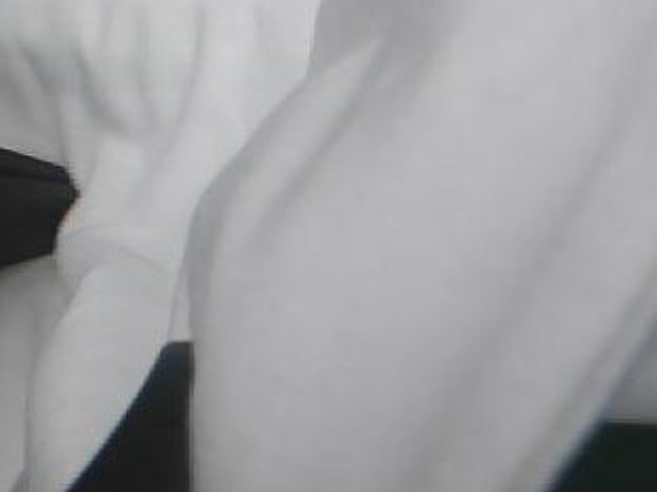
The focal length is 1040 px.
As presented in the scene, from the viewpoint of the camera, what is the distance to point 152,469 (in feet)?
0.297

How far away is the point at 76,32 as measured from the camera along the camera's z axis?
27.6 centimetres

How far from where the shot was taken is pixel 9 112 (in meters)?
0.288

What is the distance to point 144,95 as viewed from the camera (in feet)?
0.889

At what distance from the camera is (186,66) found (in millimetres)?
268

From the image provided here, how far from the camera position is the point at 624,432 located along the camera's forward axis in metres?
0.216

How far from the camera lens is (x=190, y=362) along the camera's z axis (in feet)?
0.367

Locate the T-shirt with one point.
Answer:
(527, 150)

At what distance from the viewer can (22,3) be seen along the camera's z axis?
0.283 m
